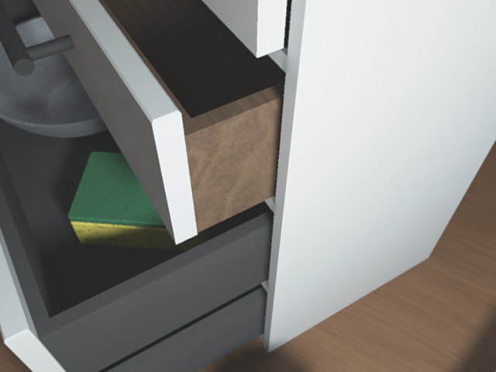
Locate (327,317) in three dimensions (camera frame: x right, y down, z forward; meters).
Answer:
(0.071, 0.118, 0.450)

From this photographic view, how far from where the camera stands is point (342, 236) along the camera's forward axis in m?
0.335

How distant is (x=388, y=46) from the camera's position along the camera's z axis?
212mm

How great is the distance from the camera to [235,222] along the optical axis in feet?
1.253

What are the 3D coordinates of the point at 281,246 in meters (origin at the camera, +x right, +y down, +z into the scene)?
(0.020, 0.035, 0.294)

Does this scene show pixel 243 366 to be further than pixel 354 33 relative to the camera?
Yes

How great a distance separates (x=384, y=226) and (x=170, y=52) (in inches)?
7.73

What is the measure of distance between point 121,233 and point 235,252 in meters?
0.097

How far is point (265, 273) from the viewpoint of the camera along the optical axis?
34.6 centimetres

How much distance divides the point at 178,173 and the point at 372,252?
0.726 feet

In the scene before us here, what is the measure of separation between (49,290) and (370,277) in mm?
259

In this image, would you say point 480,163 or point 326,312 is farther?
point 326,312

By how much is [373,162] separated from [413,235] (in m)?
0.158

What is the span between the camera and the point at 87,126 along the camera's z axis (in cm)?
38.5

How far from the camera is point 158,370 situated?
1.200 feet

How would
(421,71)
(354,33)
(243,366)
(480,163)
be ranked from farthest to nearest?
1. (243,366)
2. (480,163)
3. (421,71)
4. (354,33)

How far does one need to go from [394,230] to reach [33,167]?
0.967ft

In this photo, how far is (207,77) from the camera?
335mm

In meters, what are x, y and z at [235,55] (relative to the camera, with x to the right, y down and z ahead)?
(-0.008, -0.091, 0.350)

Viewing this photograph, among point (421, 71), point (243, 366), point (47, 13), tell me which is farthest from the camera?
point (243, 366)

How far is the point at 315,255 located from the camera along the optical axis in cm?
33.2

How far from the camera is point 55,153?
42.4 centimetres
